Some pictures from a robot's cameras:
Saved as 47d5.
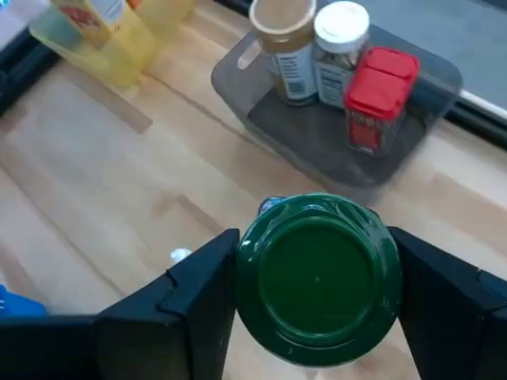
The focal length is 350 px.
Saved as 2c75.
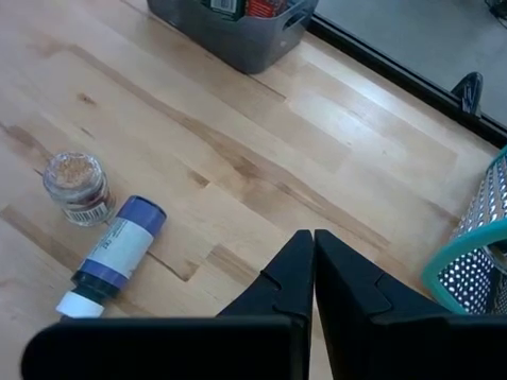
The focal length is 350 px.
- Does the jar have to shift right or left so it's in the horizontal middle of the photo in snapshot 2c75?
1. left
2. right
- 2
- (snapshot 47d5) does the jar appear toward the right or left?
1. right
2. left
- 1
